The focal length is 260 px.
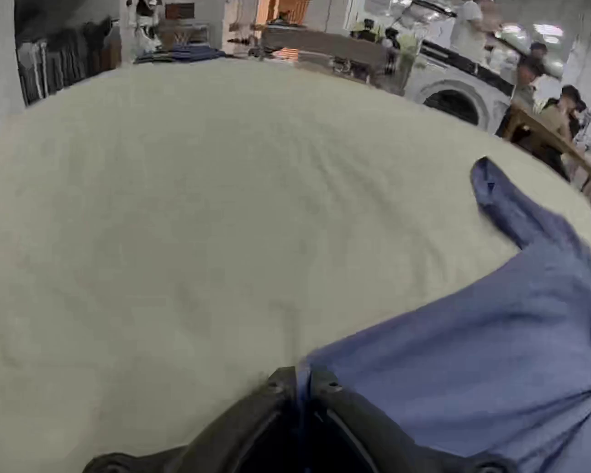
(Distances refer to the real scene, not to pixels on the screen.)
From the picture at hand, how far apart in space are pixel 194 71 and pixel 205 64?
0.144m

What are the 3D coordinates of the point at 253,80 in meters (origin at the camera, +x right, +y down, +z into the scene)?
(-0.091, -0.341, 0.501)

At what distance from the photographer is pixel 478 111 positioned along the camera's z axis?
3.550 ft

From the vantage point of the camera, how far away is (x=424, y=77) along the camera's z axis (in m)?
1.064

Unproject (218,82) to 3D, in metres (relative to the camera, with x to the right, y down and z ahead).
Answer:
(-0.155, -0.313, 0.456)

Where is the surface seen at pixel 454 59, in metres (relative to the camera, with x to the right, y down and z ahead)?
(0.780, -0.899, 0.950)

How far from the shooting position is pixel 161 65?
2.001 feet

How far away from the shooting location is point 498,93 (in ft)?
3.160

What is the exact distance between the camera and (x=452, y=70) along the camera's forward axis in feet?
3.231

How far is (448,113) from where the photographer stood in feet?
3.825

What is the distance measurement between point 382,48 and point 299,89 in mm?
994

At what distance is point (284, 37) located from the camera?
3.816 ft

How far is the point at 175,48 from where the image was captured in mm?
716

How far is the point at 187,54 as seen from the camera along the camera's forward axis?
654 mm

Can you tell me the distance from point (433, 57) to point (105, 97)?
1.356 m

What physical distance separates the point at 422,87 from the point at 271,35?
86.2 cm
